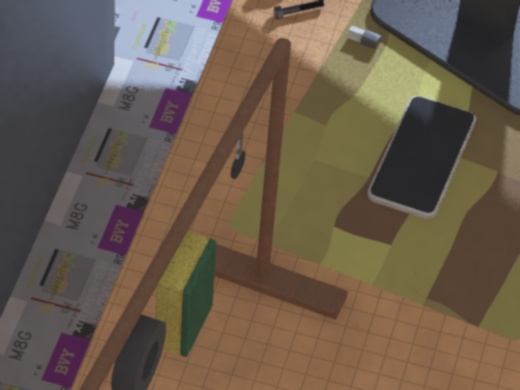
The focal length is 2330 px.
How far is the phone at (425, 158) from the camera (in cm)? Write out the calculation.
Physical size ≈ 7.0 cm
Edges: (390, 143), (454, 171)
Apparent size = √((454 − 390)² + (171 − 143)²) = 70 px
Depth = focal length × physical size / apparent size = 2330 × 7.0 / 70 = 233.0 cm
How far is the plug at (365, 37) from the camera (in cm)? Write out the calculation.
Physical size ≈ 3.4 cm
Edges: (348, 31), (379, 42)
Apparent size = √((379 − 348)² + (42 − 31)²) = 33 px
Depth = focal length × physical size / apparent size = 2330 × 3.4 / 33 = 240.1 cm
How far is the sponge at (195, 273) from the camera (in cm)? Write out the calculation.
Physical size ≈ 8.3 cm
Edges: (166, 333), (212, 240)
Apparent size = √((212 − 166)² + (333 − 240)²) = 104 px
Depth = focal length × physical size / apparent size = 2330 × 8.3 / 104 = 186.0 cm
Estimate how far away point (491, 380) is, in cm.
211.4
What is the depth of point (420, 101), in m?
2.313
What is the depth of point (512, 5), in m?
2.325
